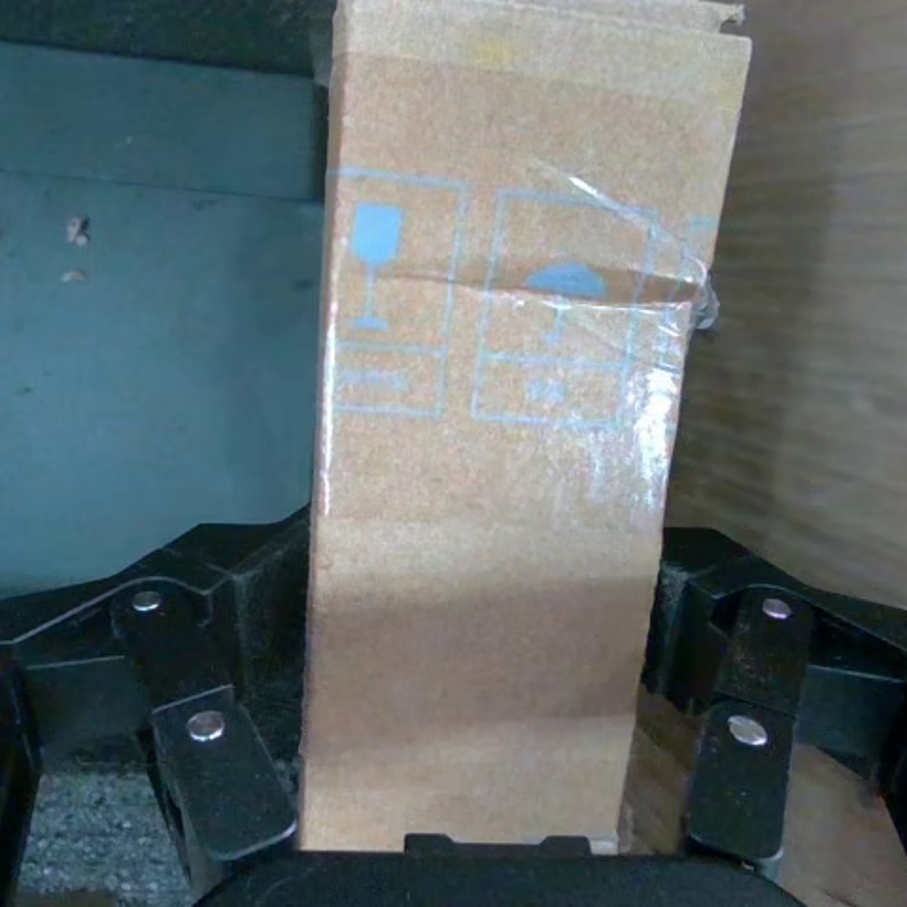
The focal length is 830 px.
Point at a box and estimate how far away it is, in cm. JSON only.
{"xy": [533, 118], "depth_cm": 10.9}
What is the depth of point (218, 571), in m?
0.118
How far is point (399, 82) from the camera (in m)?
0.107
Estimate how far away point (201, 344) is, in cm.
30.8
